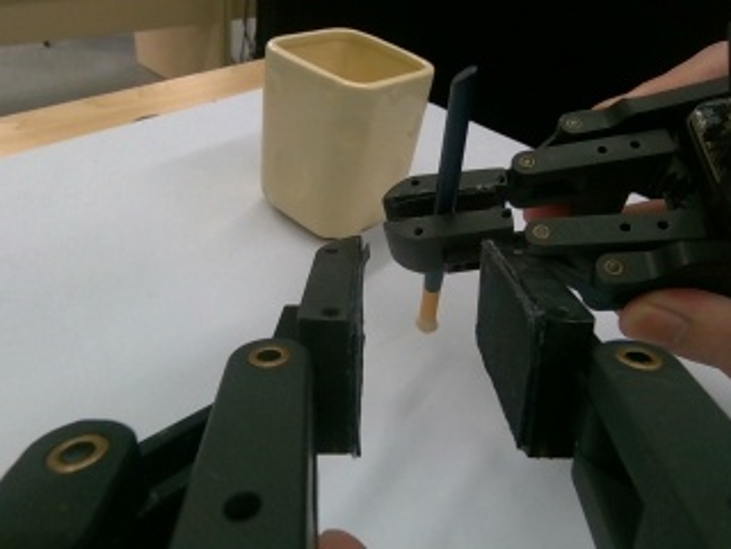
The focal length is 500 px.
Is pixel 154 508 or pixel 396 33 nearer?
pixel 154 508

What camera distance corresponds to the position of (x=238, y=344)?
0.264 metres

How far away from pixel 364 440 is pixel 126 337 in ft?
0.432

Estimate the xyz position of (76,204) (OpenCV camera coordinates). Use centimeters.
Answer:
(-19.0, -4.6, 32.6)

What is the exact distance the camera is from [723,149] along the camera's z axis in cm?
14.1

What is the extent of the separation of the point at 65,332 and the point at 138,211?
107 millimetres

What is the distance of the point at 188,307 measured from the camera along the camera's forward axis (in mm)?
277

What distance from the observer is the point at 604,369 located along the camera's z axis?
70mm

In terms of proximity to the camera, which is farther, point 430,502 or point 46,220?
point 46,220

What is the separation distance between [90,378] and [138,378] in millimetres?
21

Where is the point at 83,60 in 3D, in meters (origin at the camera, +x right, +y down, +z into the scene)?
(-1.200, -0.910, 2.113)

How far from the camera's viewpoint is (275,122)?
30.5 centimetres

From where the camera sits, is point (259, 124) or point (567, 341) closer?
point (567, 341)

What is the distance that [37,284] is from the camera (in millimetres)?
272

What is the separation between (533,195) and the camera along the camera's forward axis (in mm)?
168

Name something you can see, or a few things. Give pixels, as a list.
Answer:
- dark pencil (448, 147)

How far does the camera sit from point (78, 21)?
4.685ft

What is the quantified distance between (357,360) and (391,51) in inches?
11.39
